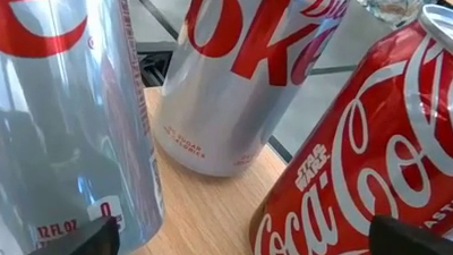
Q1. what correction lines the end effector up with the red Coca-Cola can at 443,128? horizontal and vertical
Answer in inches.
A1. Right by 2.2 inches and up by 1.3 inches

